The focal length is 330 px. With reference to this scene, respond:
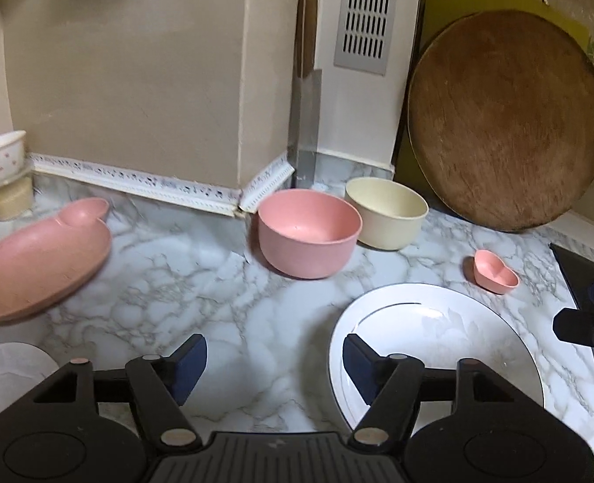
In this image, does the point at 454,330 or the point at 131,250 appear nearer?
the point at 454,330

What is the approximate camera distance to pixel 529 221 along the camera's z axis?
1.585 feet

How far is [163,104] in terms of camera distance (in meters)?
0.308

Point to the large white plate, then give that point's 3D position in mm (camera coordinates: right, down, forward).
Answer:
[454, 320], at (159, 76, 296)

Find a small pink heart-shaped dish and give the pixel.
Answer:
(496, 271)

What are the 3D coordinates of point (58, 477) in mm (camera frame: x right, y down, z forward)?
(-42, 41, 35)

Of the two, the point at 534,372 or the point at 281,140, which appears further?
the point at 281,140

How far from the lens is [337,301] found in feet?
1.071

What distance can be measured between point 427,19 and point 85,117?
55.7 centimetres

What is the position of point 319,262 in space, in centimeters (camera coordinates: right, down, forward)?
(2.2, 2.0, 32.5)

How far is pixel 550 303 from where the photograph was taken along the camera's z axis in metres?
0.364

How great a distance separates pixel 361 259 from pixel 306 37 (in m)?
0.286

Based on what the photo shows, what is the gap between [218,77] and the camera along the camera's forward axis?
0.277 m

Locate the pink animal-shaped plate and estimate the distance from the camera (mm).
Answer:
(37, 268), 297 mm

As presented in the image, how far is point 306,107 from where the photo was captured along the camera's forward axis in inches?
16.79

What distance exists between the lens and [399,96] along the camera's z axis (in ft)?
1.480

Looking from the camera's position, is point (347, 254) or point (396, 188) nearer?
point (347, 254)

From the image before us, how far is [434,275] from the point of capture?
383 mm

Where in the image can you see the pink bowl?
(307, 232)

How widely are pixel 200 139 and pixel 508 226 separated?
1.697ft

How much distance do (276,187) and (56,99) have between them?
34.9 cm
